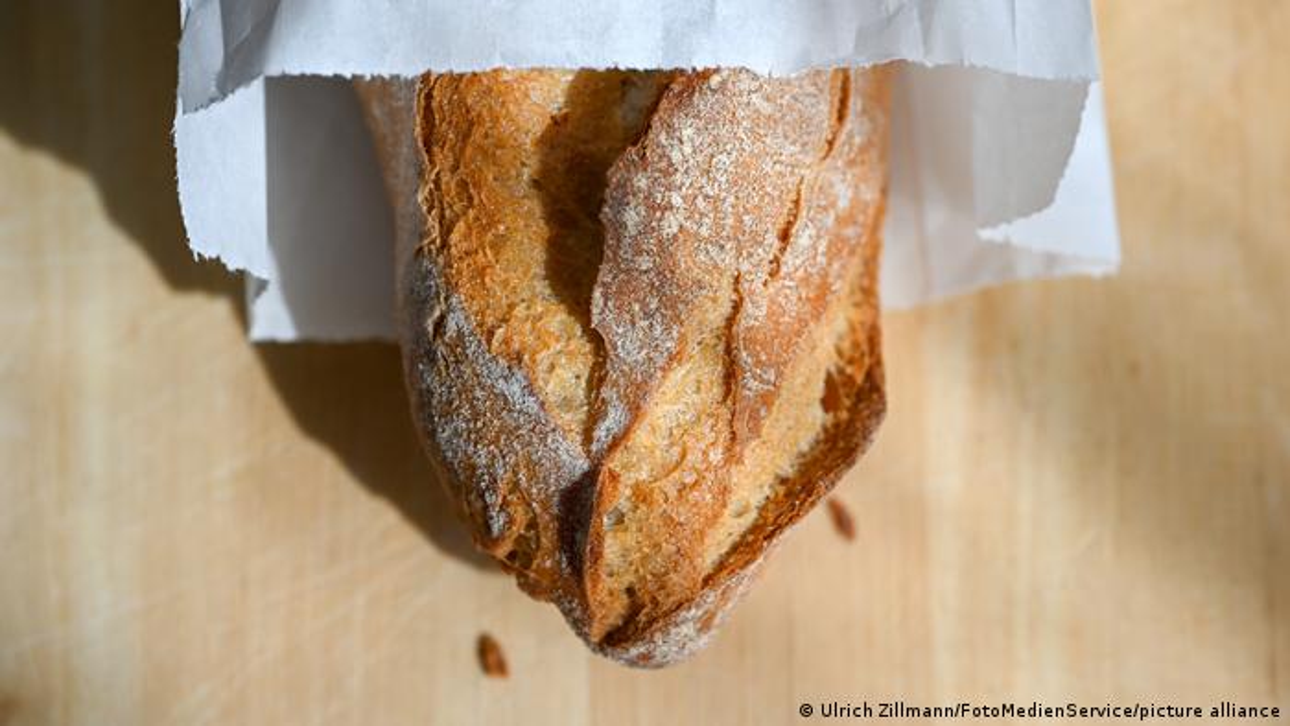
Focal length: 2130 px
depth check: pixel (x=268, y=0) beyond pixel (x=891, y=522)? Answer yes or no. Answer: no
Pixel (x=653, y=34) is it farther from camera than pixel (x=115, y=586)? Answer yes or no. Answer: no
how far apart the crusty bread loaf seen at (x=636, y=323) and pixel (x=115, y=586)
No need to be exact. Tell me briefly. Answer: The crusty bread loaf seen at (x=636, y=323) and pixel (x=115, y=586) are 123 mm apart.
What depth does the camera see the crusty bread loaf seen at (x=636, y=323) at? No need to be exact. Tell me briefly. Answer: From the lens, the crusty bread loaf seen at (x=636, y=323) is about 321 mm away.
Measure how far pixel (x=268, y=0) and pixel (x=891, y=522) are from each other. No need to be exact. Tell me briefly. Answer: The estimated distance from pixel (x=891, y=522) to pixel (x=268, y=0) is 156 mm.
